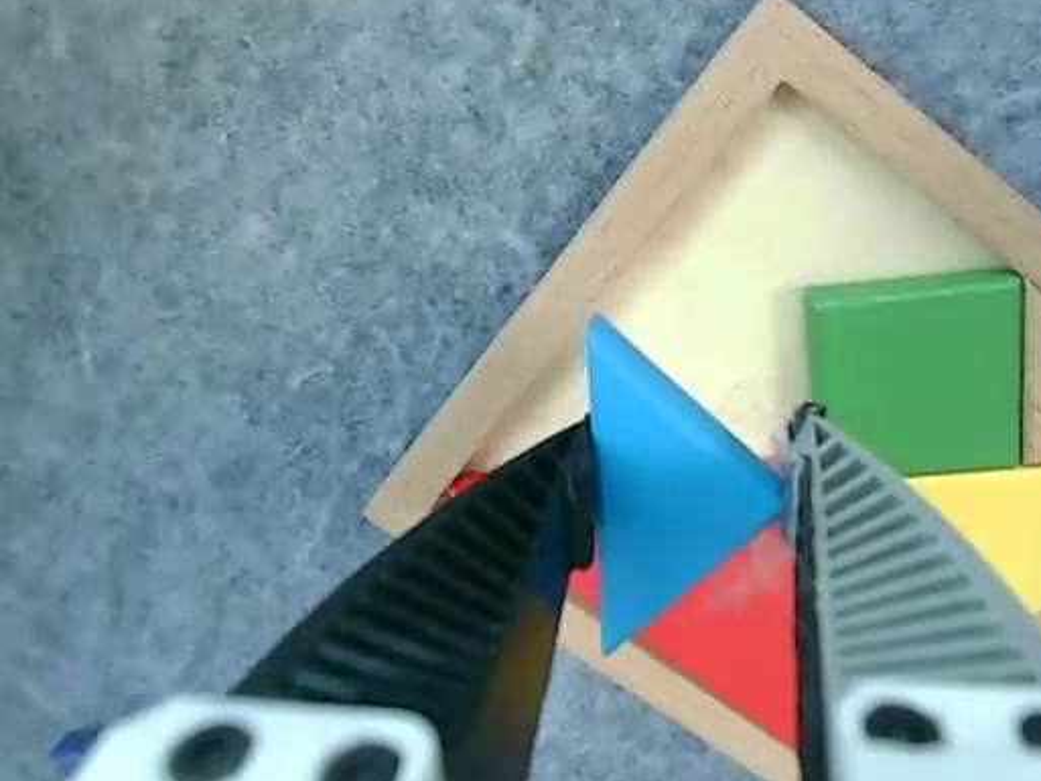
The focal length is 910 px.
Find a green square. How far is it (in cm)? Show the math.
Pixel: (914, 358)
Edges: (811, 382), (1021, 368)
Size in the image = sqrt((1021 - 811)**2 + (382 - 368)**2) = 210 px
Physical size ~ 3.5 cm
Distance from the camera = focal length * physical size / size in the image = 910 * 3.5 / 210 = 15.2 cm
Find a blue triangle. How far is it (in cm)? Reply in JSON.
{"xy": [686, 493], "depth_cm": 13.2}
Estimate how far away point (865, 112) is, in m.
0.144
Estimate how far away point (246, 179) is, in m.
0.163
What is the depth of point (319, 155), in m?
0.161
